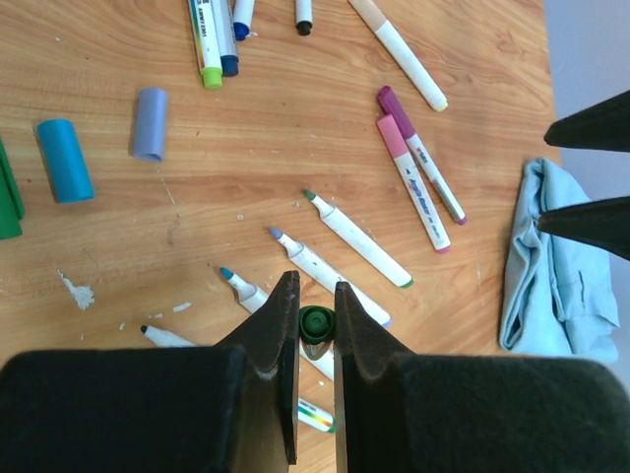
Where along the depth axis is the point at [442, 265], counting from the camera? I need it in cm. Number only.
33.0

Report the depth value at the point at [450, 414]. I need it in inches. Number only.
1.2

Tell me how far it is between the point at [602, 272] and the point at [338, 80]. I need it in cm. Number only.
50.2

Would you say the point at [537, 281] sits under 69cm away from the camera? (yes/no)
yes

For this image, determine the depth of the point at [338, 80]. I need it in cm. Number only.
25.8

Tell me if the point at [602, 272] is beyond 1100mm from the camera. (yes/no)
no

